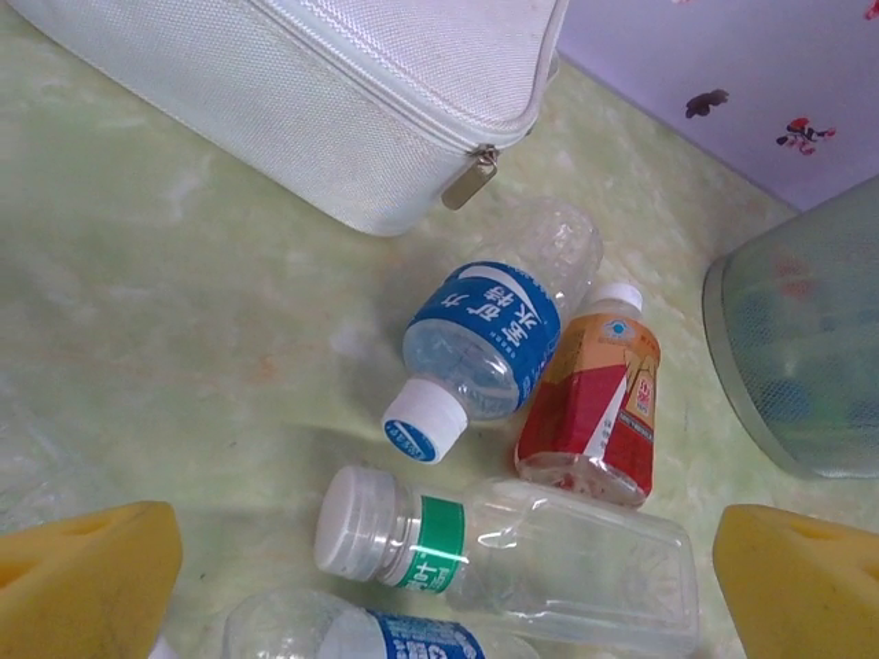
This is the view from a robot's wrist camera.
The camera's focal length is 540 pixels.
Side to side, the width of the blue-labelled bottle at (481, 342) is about 2 in.
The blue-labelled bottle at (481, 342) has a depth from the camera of 9 in.
